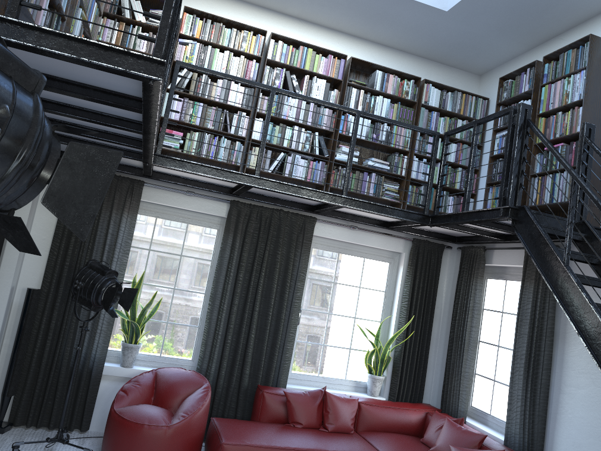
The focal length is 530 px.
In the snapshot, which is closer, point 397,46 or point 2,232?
point 2,232

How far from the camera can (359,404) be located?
5.37 metres

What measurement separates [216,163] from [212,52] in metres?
1.12

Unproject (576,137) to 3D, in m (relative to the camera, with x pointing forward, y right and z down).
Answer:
(4.41, 2.33, -0.74)

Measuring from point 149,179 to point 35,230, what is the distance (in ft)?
3.71

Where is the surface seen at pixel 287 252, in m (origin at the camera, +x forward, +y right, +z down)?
(5.50, -0.14, 0.28)

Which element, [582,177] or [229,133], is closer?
[582,177]

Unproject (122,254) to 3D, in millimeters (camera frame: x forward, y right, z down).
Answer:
(5023, -1686, 273)

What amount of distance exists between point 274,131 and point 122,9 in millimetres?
1858

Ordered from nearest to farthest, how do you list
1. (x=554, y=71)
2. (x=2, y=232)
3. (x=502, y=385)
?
(x=2, y=232) → (x=554, y=71) → (x=502, y=385)

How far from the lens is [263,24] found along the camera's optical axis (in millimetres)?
5644

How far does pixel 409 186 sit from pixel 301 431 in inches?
107

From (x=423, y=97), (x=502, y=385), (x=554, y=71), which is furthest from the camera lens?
(x=423, y=97)

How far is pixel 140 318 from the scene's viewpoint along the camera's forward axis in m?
5.06

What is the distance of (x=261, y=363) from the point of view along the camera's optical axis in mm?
5337

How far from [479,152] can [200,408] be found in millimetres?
4057

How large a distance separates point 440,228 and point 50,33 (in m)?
4.47

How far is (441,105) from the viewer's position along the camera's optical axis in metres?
5.95

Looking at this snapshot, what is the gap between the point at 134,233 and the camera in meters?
5.31

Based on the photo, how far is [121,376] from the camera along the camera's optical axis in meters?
5.09

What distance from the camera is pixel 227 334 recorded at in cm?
526

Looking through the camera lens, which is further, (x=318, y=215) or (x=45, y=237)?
(x=318, y=215)

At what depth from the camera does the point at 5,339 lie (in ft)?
15.8
